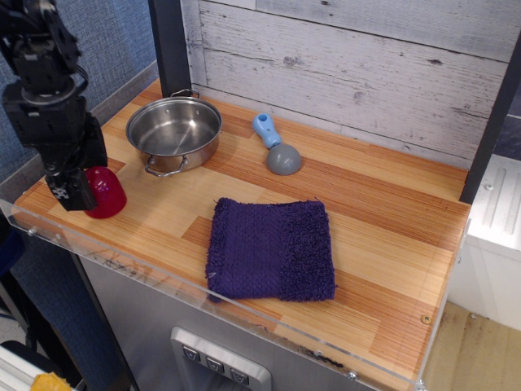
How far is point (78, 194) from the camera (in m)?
0.418
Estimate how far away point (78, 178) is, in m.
0.406
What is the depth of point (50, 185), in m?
0.409
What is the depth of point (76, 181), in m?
0.407
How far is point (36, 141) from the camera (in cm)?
40.8
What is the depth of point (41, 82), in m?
0.370
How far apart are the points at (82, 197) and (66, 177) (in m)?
0.027
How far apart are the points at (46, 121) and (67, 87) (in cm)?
3.3
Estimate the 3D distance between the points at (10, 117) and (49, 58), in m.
0.067
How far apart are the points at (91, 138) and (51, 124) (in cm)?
6.7
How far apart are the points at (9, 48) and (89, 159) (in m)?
0.138
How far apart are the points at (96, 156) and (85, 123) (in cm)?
3.8
